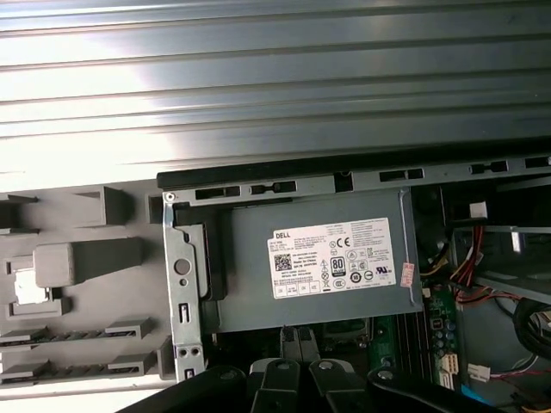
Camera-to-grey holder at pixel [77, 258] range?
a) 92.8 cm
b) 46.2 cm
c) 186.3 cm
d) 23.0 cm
d
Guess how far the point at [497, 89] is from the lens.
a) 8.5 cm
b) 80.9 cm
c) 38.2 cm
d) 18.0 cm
c
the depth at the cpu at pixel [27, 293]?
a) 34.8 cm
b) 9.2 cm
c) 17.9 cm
a
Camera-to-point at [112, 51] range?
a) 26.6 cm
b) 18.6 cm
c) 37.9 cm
c
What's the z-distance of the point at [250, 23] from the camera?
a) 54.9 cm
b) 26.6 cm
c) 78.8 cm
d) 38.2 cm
d
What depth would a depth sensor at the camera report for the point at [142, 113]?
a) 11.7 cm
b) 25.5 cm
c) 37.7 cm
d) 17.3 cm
c
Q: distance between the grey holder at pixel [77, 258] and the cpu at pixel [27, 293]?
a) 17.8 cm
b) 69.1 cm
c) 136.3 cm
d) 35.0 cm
a
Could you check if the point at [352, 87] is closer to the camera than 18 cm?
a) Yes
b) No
b
